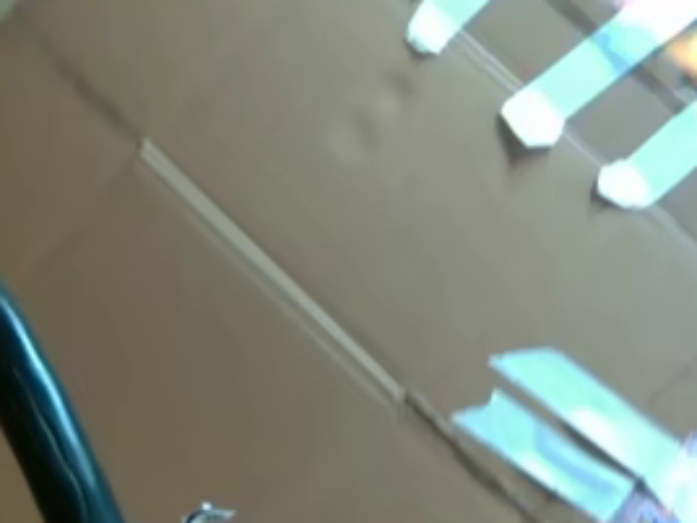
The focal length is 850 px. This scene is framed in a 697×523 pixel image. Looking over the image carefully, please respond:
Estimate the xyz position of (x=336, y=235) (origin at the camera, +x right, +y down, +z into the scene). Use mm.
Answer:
(-16, -27, 889)

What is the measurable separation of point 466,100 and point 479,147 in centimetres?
4.9

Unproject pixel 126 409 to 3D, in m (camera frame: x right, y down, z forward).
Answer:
(-0.238, 0.159, 0.877)

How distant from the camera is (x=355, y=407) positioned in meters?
0.89

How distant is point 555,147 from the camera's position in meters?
0.90

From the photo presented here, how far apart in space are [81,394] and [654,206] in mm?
612

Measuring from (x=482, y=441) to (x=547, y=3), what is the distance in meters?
0.44

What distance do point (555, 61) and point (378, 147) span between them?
0.19 m

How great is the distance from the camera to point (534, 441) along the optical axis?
90.3cm

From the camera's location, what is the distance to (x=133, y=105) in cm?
87.6

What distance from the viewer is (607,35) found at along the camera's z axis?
903 millimetres

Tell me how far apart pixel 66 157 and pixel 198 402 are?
29.8 cm

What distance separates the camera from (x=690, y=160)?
35.75 inches

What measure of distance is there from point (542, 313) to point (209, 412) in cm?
35.3

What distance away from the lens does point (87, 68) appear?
87.3cm

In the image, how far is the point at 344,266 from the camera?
889 millimetres

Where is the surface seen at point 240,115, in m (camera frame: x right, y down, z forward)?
(-0.115, -0.152, 0.882)

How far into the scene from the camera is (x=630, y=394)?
908mm
